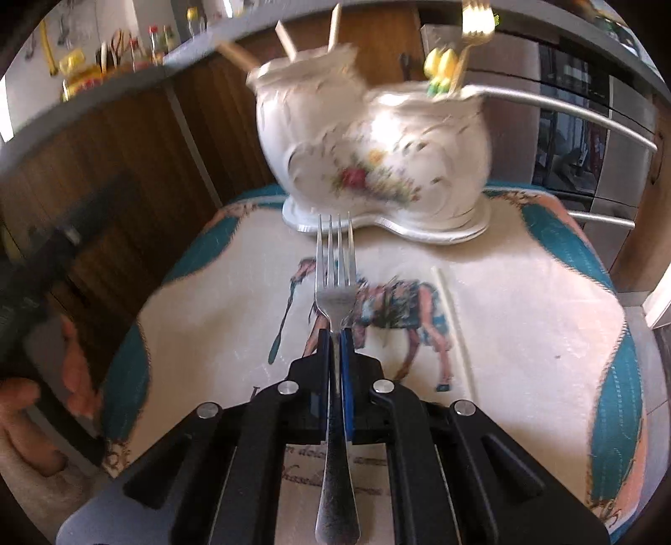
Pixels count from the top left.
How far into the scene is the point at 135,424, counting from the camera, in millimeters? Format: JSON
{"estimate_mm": 128}
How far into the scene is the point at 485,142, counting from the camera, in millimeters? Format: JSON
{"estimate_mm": 132}
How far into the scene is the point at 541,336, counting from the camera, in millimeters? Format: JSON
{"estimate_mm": 118}
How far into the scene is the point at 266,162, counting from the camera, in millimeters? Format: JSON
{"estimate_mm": 469}
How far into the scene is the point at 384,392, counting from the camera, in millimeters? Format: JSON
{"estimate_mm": 77}
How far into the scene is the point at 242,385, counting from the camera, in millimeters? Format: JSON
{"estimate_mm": 146}
